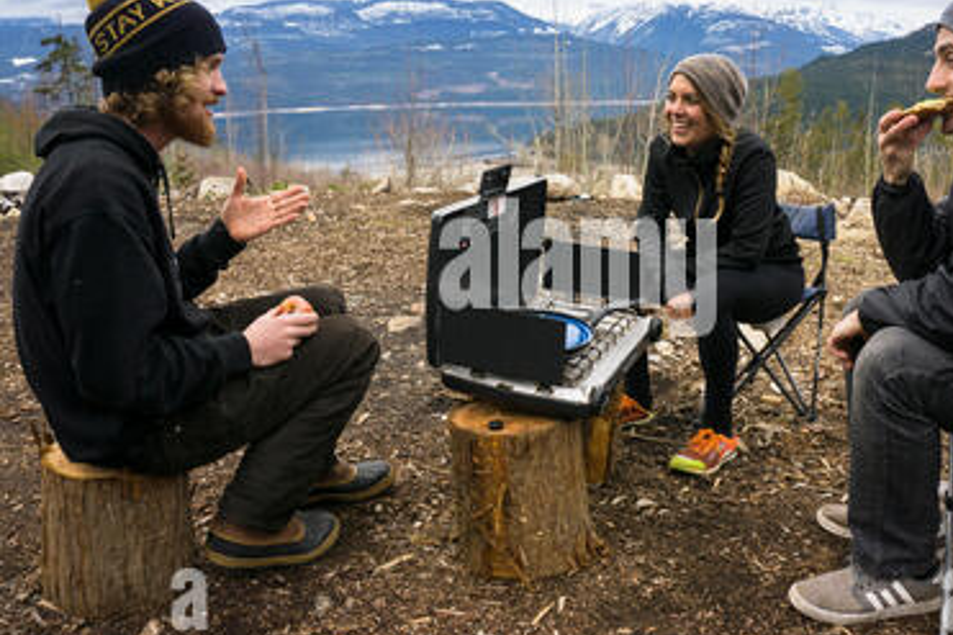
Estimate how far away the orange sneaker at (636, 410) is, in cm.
378.5
